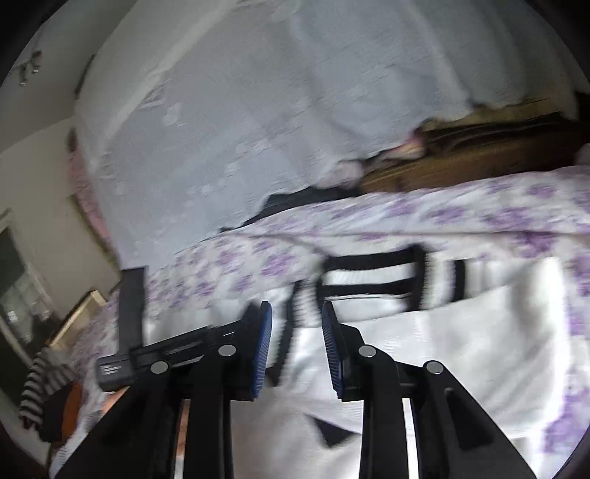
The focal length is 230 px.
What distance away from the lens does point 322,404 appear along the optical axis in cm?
15.5

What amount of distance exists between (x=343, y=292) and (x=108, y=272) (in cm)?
184.1

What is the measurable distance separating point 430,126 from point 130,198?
103.3 cm

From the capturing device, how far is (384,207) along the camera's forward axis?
321 millimetres

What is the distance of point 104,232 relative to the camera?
3.877ft

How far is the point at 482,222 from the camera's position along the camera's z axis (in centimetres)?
19.2

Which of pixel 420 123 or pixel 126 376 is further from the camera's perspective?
pixel 420 123

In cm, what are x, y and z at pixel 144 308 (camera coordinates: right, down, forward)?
(-13.1, 5.0, 16.1)

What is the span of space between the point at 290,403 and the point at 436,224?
25.2cm

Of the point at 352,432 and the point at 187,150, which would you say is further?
the point at 187,150

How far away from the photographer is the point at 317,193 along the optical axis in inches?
22.30

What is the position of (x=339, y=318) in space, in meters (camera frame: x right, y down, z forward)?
(0.046, 0.073, 0.234)

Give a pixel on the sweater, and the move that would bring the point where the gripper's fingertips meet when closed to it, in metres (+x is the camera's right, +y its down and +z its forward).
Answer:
(443, 350), offset (0.113, 0.041, 0.008)

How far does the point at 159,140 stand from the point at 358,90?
618 mm

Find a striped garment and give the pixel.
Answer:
[41,383]

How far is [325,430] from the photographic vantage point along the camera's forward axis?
13.5 cm

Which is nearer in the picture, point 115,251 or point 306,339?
point 306,339

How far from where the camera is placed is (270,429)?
0.152m

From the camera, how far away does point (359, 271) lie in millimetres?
274
